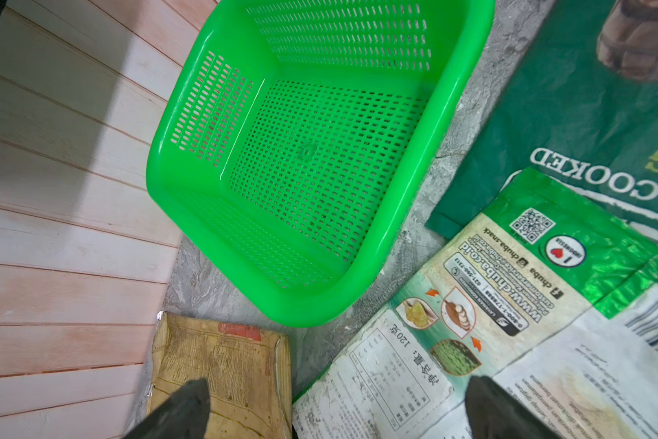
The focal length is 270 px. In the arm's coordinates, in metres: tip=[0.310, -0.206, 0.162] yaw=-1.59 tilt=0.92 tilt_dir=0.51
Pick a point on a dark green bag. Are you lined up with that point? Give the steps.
Dark green bag: at (614, 112)
Spot straight below the gripper: (442, 348)
Error right in the picture ≈ 0.125 m
Error up in the picture ≈ 0.141 m
Picture right, in the arm's axes = (cos(yaw), sin(yaw)) = (cos(-1.59), sin(-1.59)) = (-0.019, -1.000)
Picture up, in the arm's axes = (-sin(yaw), cos(yaw)) = (1.000, -0.019)
Move = error right · picture right + error up · picture up = 0.125 · (-0.019, -1.000) + 0.141 · (1.000, -0.019) = (0.139, -0.128) m
New position = tip + move = (0.310, -0.206) + (0.139, -0.128) = (0.449, -0.334) m
Length of the move = √(0.139² + (-0.128)²) = 0.189 m
Lined up (within 0.02 m)? 0.189 ≥ 0.02, so no
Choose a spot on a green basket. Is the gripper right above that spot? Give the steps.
Green basket: at (307, 117)
Spot straight below the gripper: (442, 348)
Error right in the picture ≈ -0.136 m
Error up in the picture ≈ 0.250 m
Picture right, in the arm's axes = (cos(yaw), sin(yaw)) = (cos(-1.59), sin(-1.59)) = (-0.019, -1.000)
Picture up, in the arm's axes = (-sin(yaw), cos(yaw)) = (1.000, -0.019)
Move = error right · picture right + error up · picture up = -0.136 · (-0.019, -1.000) + 0.250 · (1.000, -0.019) = (0.253, 0.131) m
New position = tip + move = (0.310, -0.206) + (0.253, 0.131) = (0.563, -0.075) m
Length of the move = √(0.253² + 0.131²) = 0.285 m
Lined up (within 0.02 m)? 0.285 ≥ 0.02, so no
